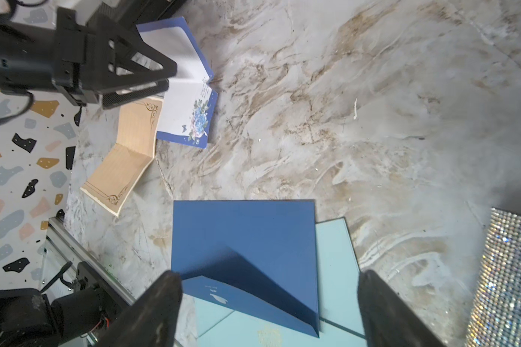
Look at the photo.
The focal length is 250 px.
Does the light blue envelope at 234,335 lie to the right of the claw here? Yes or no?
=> no
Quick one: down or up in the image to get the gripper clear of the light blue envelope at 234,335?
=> up
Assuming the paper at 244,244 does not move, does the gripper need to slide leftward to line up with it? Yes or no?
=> yes
